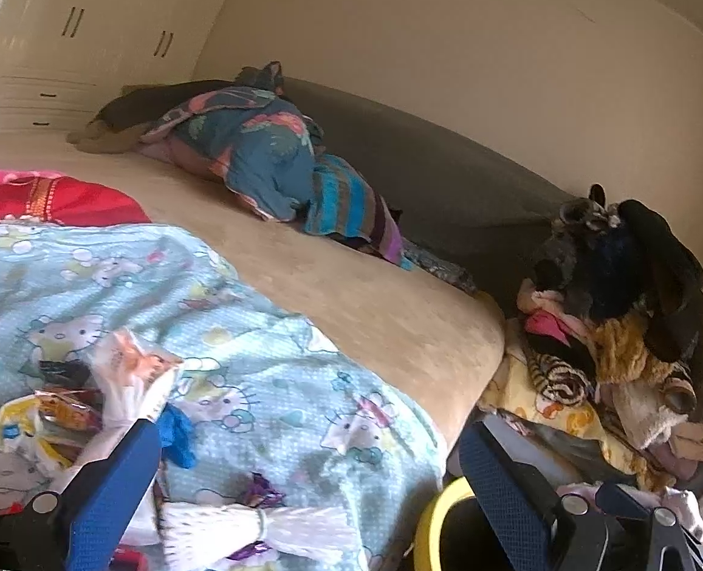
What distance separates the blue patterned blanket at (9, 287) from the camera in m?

0.30 m

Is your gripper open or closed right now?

Open

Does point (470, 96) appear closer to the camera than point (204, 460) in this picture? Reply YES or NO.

NO

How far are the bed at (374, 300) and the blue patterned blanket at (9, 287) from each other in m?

0.72 m

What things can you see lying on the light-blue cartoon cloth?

Plastic packets, a white stringy bundle, a crumpled blue item

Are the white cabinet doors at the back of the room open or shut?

The white cabinet doors are shut.

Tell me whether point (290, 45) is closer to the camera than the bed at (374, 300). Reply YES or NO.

NO

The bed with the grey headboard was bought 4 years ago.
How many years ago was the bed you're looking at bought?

The bed was bought 4 years ago.

